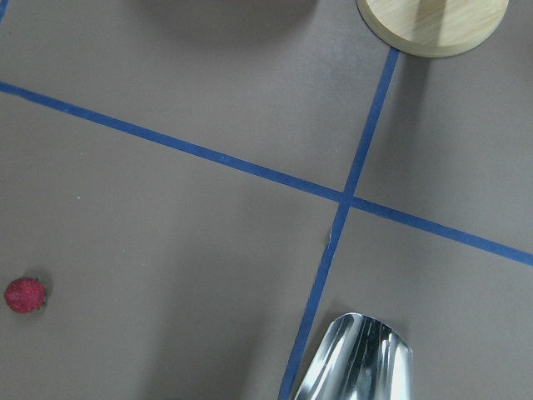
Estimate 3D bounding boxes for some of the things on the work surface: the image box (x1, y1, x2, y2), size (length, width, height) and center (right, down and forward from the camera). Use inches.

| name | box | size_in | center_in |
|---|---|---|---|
| red strawberry | [4, 278, 47, 313] | [1.1, 1.1, 1.0] | [-8.3, 3.3, 13.5] |

